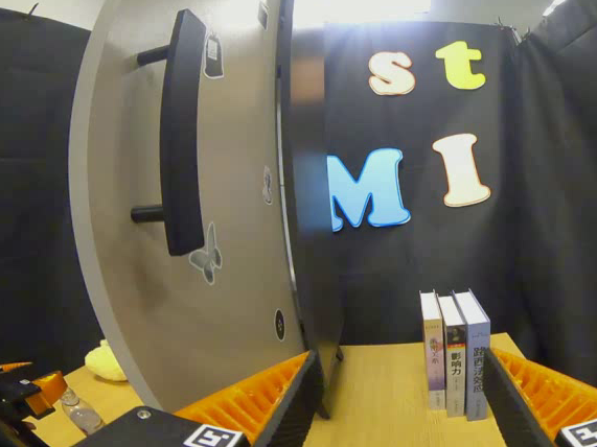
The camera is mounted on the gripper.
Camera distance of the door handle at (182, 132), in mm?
Maybe 166 mm.
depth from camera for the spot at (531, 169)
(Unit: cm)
It's roughly 83.2 cm from the lens.
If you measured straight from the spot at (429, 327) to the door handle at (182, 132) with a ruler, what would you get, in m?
They're about 0.476 m apart.
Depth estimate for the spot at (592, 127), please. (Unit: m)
It's 0.589 m away.
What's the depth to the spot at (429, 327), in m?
Approximately 0.479 m.
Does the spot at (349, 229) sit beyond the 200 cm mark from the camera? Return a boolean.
False
